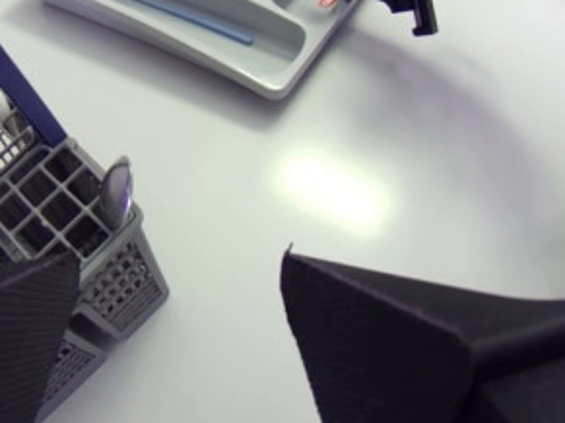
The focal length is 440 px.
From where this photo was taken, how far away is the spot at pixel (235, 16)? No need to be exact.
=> 40 centimetres
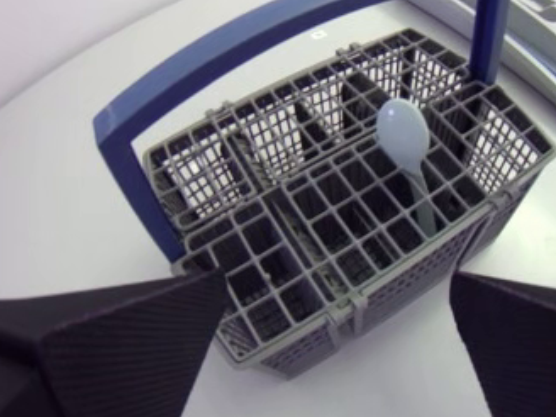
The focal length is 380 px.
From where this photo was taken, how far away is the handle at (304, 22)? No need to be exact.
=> 12 centimetres
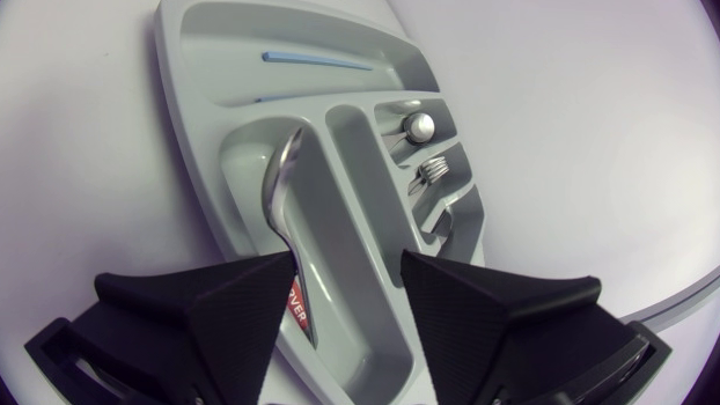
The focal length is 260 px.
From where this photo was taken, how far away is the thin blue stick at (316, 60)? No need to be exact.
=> 21 centimetres
